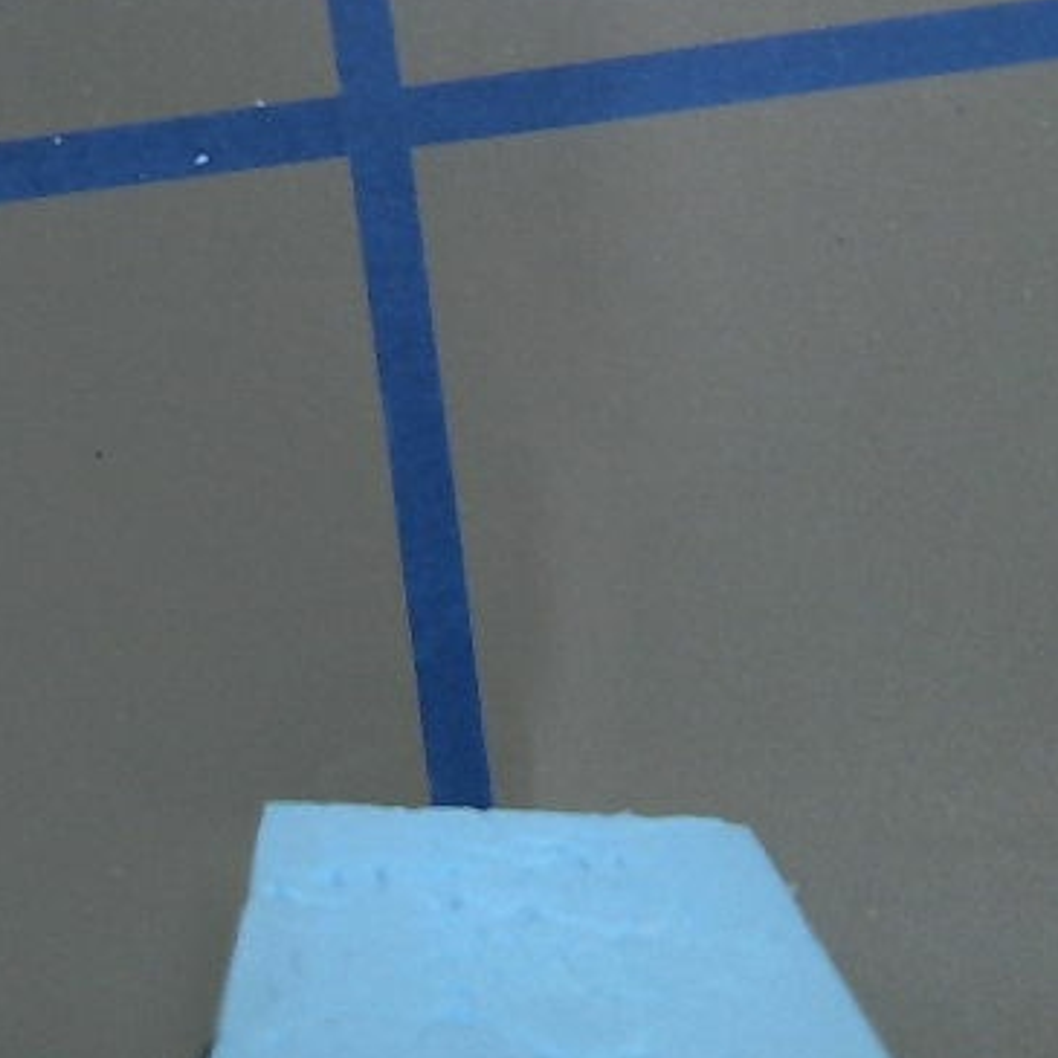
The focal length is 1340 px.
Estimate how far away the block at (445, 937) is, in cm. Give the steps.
Real span ~ 5.5 cm
Opposite edges: (239, 937), (813, 937)
Span in the image = 813 - 239 = 574 px
Distance from the camera = focal length * real span / span in the image = 1340 * 5.5 / 574 = 12.8 cm
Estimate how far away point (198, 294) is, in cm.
21.6
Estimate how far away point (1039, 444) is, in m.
0.212
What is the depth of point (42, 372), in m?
0.217
